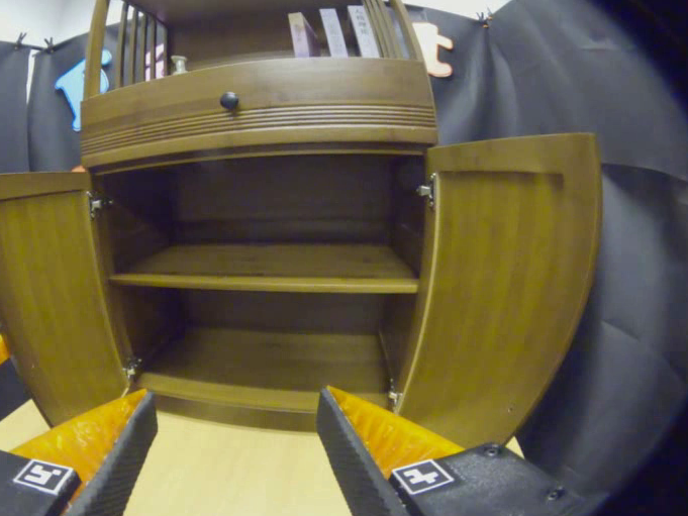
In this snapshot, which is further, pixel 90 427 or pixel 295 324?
pixel 295 324

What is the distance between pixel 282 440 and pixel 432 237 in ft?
1.652

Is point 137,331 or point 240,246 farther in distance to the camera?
point 240,246

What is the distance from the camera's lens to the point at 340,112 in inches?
16.00

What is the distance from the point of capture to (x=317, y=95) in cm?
39.9

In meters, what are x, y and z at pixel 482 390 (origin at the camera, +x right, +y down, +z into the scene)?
(0.168, 0.157, 0.312)

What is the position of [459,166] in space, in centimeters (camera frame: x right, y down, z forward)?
(14.7, -12.2, 35.9)

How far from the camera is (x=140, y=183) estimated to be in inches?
22.79

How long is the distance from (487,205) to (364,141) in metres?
0.196

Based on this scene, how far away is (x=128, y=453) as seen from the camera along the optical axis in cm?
7.6

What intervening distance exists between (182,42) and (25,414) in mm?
1248

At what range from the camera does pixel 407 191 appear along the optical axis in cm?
57.8

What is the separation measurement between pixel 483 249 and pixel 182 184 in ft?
2.417

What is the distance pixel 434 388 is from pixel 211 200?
27.72 inches

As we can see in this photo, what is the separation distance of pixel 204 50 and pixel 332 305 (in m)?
0.895

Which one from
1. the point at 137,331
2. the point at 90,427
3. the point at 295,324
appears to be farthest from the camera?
the point at 295,324

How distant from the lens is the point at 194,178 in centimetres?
74.8

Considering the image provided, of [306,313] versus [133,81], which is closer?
[133,81]

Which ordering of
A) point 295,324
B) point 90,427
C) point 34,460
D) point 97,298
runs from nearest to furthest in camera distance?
point 34,460, point 90,427, point 97,298, point 295,324

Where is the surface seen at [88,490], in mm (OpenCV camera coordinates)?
(-62, 76, 45)

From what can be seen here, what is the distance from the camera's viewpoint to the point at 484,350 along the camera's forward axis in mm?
323

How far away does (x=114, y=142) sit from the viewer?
38.7cm

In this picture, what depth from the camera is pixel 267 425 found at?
0.579 metres
